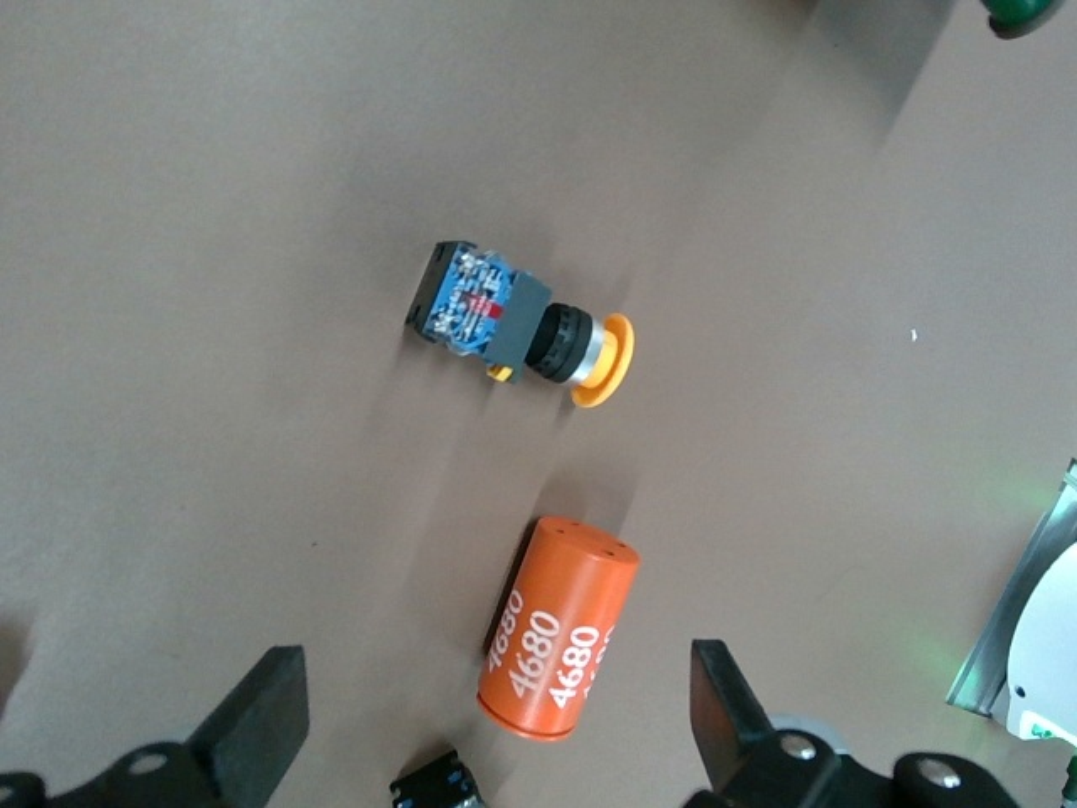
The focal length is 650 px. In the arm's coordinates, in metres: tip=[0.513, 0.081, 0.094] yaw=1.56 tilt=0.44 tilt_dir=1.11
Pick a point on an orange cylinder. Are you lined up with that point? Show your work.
Orange cylinder: pixel (578, 571)
Going straight down, the gripper lands at: (412, 504)
Error right in the picture ≈ 0.055 m
Error up in the picture ≈ -0.024 m
Picture right, in the arm's axes = (cos(yaw), sin(yaw)) = (cos(1.56), sin(1.56)) = (0.011, 1.000)
Picture up, in the arm's axes = (-sin(yaw), cos(yaw)) = (-1.000, 0.011)
Move = error right × picture right + error up × picture up = 0.055 × (0.011, 1.000) + (-0.024) × (-1.000, 0.011) = (0.025, 0.055) m
Target = tip + move = (0.513, 0.081) + (0.025, 0.055) = (0.538, 0.136) m
Length of the move = √(0.025² + 0.055²) = 0.060 m
Lined up (within 0.02 m)? 0.060 ≥ 0.02, so no
